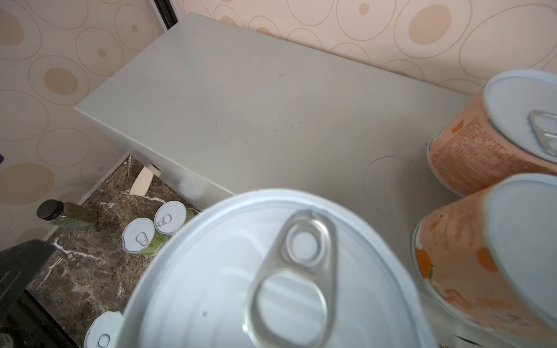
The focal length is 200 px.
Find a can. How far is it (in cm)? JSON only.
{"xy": [484, 243], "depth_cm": 9.7}
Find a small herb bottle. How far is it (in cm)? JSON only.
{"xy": [64, 214], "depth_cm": 44.8}
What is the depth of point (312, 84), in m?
0.228
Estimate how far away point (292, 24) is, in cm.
44.2
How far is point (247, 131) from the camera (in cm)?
20.1
